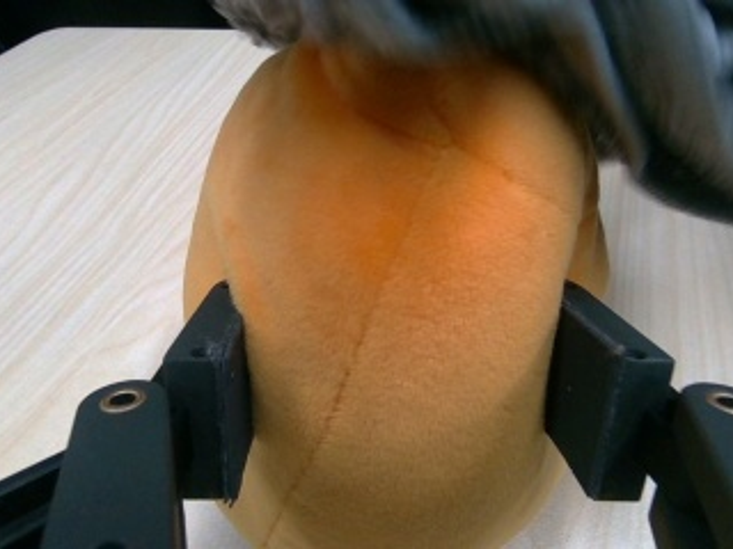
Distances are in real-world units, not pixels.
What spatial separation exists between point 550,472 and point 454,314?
4.9cm

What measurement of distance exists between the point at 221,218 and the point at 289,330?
0.027m

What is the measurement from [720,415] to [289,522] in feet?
0.215

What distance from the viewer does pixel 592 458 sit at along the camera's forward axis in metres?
0.077

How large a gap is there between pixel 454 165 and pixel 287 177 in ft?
0.090

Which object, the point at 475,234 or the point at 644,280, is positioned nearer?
the point at 475,234

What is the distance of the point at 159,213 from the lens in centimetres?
27.1

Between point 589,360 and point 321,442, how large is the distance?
4.4 centimetres

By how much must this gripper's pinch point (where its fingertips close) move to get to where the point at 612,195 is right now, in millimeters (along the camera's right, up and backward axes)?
(115, 46, -133)

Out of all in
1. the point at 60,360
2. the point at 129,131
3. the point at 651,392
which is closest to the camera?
the point at 651,392

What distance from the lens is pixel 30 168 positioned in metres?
0.317

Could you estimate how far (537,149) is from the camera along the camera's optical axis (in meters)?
0.078

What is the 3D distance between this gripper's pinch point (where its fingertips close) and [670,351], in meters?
0.131

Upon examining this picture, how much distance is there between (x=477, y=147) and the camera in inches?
3.03

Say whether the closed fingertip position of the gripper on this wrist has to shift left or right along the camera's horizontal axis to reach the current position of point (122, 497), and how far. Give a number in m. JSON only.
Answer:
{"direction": "left", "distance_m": 0.031}

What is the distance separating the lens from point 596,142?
0.111 meters

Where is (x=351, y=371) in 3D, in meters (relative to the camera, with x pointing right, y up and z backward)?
(-0.002, -0.015, -0.075)

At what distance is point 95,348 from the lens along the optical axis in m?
0.210

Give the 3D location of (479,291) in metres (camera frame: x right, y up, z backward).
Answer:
(0.017, -0.003, -0.075)

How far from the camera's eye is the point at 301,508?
8.1 cm

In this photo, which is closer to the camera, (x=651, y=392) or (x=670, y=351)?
(x=651, y=392)

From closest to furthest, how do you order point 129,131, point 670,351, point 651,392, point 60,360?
point 651,392 → point 670,351 → point 60,360 → point 129,131

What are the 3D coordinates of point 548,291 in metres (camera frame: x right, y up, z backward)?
(0.029, -0.003, -0.080)

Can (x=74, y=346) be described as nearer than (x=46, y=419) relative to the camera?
No

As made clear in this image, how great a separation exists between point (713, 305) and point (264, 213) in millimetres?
193

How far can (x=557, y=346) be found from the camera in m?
0.088

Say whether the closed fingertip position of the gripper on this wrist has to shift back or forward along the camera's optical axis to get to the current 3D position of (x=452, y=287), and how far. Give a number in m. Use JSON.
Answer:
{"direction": "back", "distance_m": 0.039}
